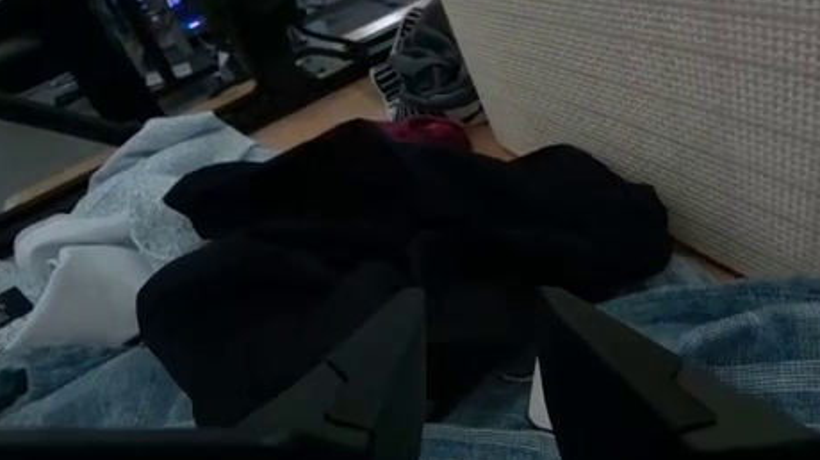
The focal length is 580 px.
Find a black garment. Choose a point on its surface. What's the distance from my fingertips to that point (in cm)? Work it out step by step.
Where the fingertips would meet: at (482, 308), depth ≈ 10.9 cm
Black garment: at (371, 214), depth ≈ 22.3 cm
Ahead = object depth − fingertip depth = 22.3 − 10.9 = 11.4 cm
Right of the fingertips ≈ -3.2 cm
Down from the fingertips ≈ -1.7 cm
Straight-line distance = √(ahead² + right² + down²) = √(11.4² + (-3.2)² + (-1.7)²) = 12.0 cm
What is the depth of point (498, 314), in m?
0.20
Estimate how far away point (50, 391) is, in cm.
21.2
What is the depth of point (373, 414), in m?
0.06
